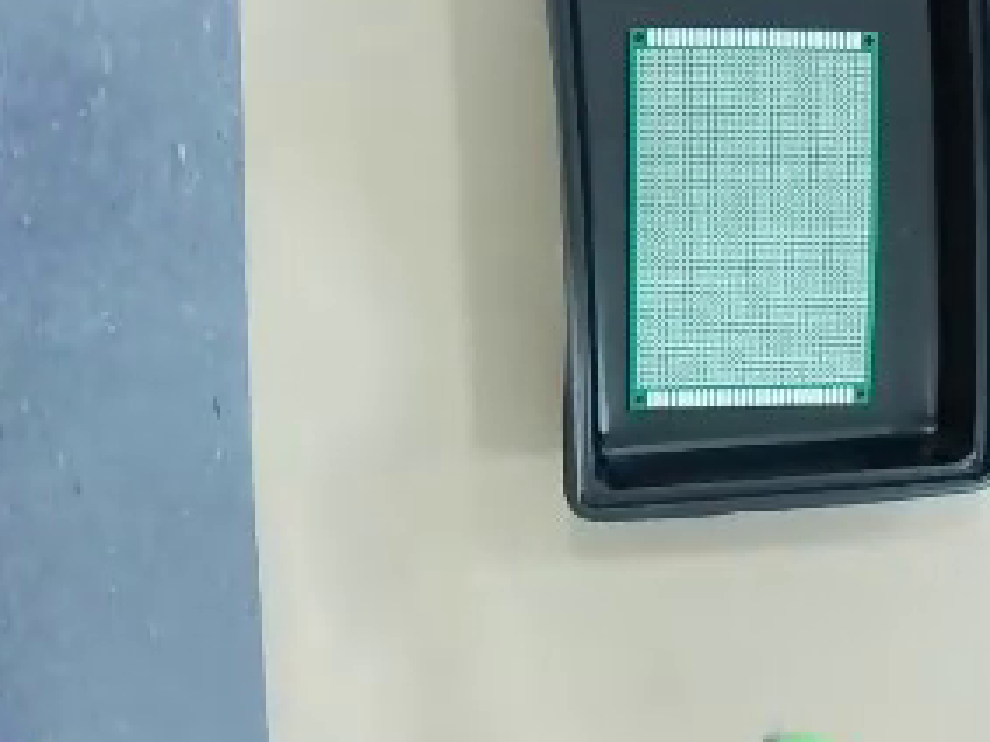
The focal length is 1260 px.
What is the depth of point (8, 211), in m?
1.287
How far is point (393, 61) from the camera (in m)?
0.380
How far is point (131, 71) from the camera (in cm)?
124.7
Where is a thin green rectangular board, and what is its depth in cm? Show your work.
Position in the image: (750, 120)
Edge pixels: (755, 29), (755, 404)
Span in pixels = 404 - 29 = 375 px
True span ≈ 11.9 cm
Distance from the camera = focal length · true span / span in pixels = 1260 · 11.9 / 375 = 40.0 cm
